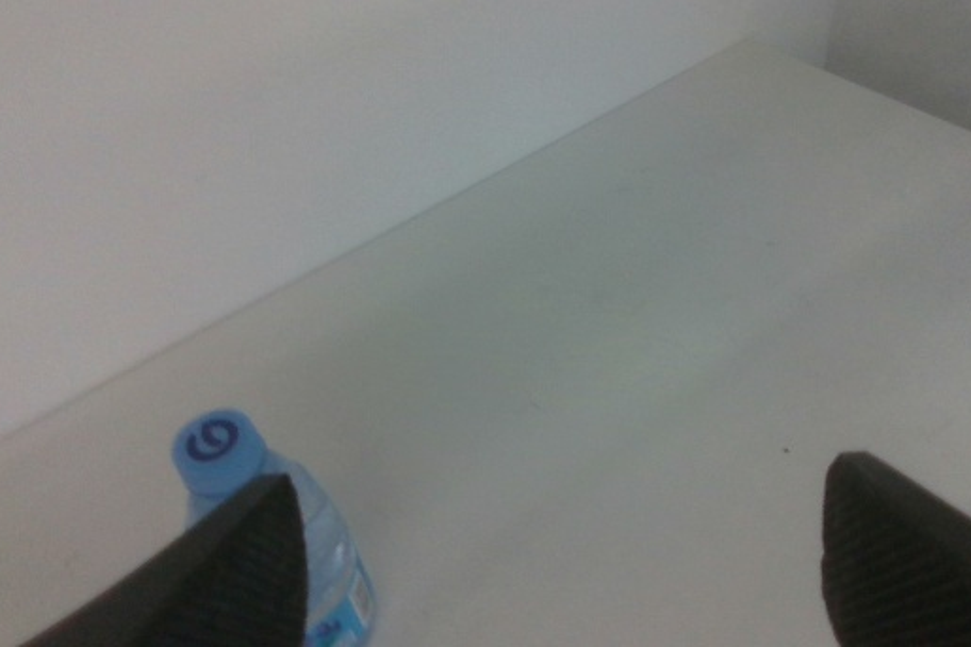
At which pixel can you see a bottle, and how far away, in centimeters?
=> (327, 538), 38.4 cm
